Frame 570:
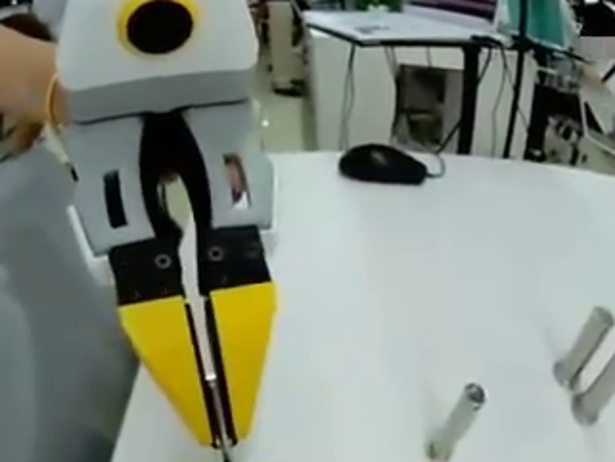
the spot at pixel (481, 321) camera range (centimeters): 30.3
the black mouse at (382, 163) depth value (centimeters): 48.4
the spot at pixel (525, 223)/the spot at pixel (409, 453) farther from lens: spot at pixel (525, 223)
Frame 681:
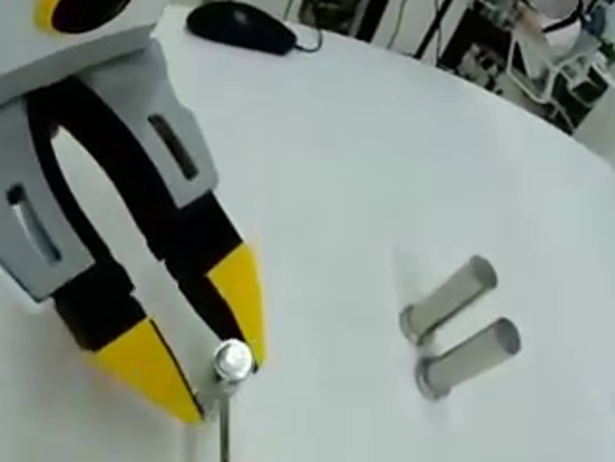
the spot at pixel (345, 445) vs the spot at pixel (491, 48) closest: spot at pixel (345, 445)
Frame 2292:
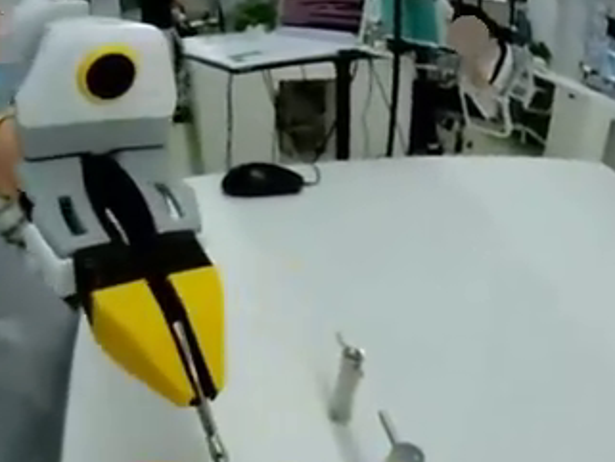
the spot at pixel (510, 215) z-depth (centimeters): 54.8
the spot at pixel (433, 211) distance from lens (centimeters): 53.4
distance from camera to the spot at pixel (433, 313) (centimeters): 36.2
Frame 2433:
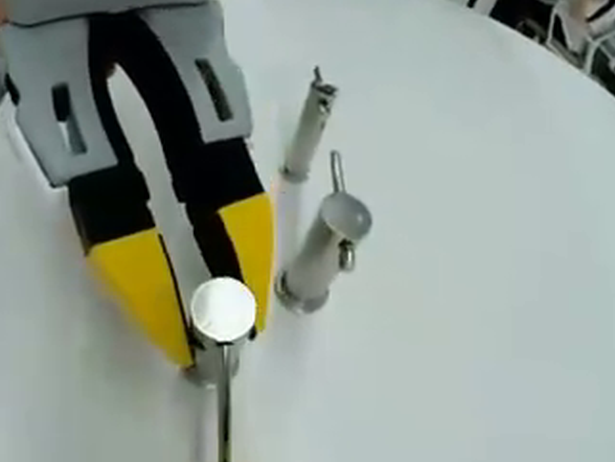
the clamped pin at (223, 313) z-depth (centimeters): 10.8
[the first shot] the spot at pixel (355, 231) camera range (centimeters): 40.1
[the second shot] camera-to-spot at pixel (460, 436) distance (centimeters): 20.2
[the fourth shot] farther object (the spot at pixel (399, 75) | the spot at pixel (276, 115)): spot at pixel (399, 75)
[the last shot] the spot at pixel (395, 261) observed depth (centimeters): 21.9
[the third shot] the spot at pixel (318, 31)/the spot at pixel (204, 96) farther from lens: spot at pixel (204, 96)
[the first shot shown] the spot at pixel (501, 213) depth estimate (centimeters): 44.4
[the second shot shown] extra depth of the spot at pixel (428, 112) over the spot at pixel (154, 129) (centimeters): 28.4
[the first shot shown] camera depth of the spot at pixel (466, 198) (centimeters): 46.9
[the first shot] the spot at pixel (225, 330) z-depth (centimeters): 11.3
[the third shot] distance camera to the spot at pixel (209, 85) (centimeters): 201.9
